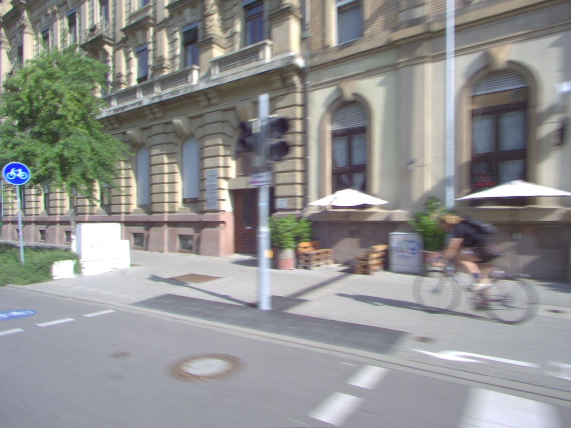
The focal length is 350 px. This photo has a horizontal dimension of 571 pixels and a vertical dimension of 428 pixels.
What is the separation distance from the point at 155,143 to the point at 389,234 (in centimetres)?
1129

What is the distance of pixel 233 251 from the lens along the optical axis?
14073 millimetres

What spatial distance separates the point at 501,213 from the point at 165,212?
507 inches

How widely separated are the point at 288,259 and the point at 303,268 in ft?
1.79

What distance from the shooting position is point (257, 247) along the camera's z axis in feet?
44.1

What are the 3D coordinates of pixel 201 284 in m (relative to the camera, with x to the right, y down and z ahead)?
(-2.01, 1.62, 8.45)

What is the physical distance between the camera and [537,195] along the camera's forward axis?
707 cm

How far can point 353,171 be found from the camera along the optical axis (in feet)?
35.8

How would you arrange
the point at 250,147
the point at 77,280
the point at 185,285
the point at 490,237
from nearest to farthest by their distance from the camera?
the point at 490,237
the point at 250,147
the point at 185,285
the point at 77,280

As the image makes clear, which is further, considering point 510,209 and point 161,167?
point 161,167

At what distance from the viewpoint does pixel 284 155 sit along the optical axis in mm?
5980

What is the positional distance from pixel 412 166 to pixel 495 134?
2.09 meters

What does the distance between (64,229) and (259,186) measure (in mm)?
19540

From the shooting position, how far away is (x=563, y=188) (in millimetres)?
7765

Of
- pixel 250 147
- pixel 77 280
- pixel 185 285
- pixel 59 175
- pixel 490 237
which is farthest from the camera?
pixel 59 175

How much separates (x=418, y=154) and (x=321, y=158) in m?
3.11

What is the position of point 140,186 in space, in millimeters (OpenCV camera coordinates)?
(-7066, -1273, 17454)

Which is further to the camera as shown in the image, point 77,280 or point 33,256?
point 33,256

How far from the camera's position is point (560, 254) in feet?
25.5

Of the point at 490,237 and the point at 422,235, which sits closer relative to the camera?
the point at 490,237

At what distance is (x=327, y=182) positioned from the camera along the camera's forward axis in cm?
1125

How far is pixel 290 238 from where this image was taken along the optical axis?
9.93 meters

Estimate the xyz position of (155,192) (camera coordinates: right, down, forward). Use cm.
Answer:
(-585, -92, 1611)
